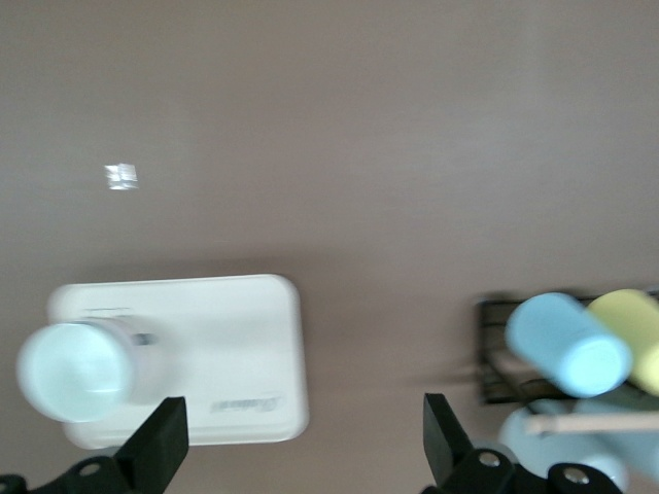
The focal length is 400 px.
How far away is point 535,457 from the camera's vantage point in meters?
0.380

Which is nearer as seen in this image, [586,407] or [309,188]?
[586,407]

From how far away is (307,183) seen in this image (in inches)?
19.06

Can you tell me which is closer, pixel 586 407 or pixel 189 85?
pixel 586 407

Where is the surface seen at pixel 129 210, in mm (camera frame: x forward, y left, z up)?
(494, 253, 51)

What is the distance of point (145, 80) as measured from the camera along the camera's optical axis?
1.558 ft

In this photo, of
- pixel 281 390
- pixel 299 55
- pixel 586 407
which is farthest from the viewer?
pixel 281 390

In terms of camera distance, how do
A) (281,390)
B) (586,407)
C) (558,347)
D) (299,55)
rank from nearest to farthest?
(558,347) → (586,407) → (299,55) → (281,390)

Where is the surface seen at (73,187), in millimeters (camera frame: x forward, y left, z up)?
(493, 323, 79)

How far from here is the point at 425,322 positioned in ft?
1.644

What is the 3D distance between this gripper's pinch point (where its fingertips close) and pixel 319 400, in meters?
0.377

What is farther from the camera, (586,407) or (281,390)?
(281,390)

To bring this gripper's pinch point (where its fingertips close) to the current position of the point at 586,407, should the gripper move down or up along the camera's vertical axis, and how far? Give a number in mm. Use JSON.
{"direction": "down", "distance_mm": 88}

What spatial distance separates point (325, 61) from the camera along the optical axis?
466mm

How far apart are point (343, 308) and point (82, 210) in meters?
0.349

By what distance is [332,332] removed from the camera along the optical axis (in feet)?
1.661

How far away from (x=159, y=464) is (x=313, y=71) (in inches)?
17.47

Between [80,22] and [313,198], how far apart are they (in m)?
0.345

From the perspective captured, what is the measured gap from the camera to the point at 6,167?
0.492 m

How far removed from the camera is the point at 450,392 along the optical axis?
1.677 ft

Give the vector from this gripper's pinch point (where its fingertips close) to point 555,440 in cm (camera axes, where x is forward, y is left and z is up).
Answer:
(21.4, -22.3, -11.9)

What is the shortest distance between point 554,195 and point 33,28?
25.72 inches

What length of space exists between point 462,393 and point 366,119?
1.195ft

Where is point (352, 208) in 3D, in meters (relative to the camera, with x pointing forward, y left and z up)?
(0.486, -0.024, 0.052)

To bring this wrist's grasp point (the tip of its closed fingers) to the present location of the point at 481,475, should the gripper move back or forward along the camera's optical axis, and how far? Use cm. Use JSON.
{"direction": "back", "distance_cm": 6.7}

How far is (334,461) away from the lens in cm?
52.6

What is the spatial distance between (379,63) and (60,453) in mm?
655
